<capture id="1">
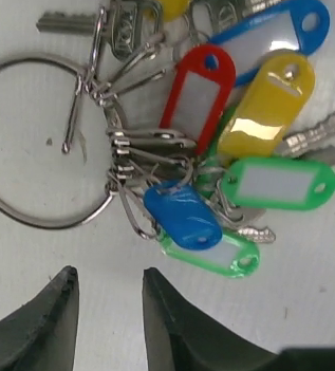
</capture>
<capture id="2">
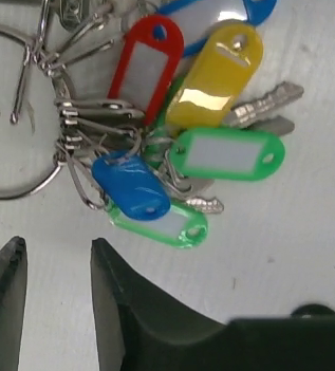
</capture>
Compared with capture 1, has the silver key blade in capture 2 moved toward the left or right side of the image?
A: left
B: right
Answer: A: left
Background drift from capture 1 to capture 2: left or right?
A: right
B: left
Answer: B: left
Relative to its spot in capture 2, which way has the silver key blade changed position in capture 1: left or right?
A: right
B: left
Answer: A: right
